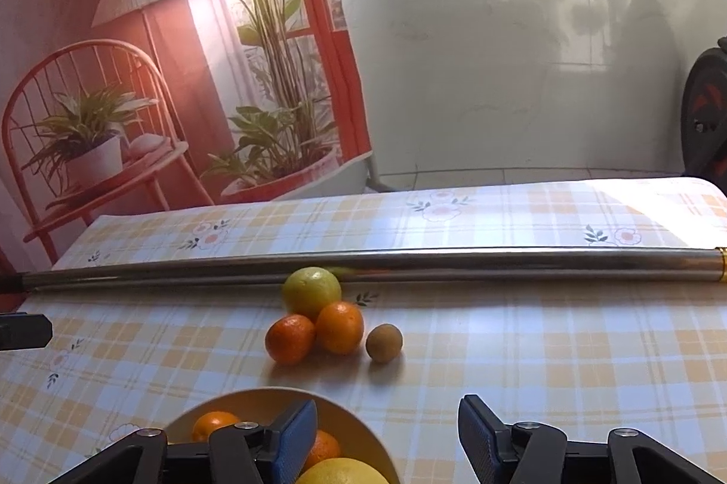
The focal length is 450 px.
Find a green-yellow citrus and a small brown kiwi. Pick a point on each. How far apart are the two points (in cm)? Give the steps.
Green-yellow citrus: at (311, 291), depth ≈ 33.5 cm
Small brown kiwi: at (384, 343), depth ≈ 30.6 cm
Offset in the image plane ≈ 6.6 cm
Depth offset = 33.5 - 30.6 = 2.9 cm
Total distance = √(offset in the image plane² + depth offset²) = √(6.6² + 2.9²) = 7.2 cm
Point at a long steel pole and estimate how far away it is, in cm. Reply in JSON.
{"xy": [378, 260], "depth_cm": 36.2}
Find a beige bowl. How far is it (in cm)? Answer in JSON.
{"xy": [374, 441], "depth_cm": 24.0}
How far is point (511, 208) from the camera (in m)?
0.429
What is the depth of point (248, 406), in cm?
28.2
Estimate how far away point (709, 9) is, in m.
0.844
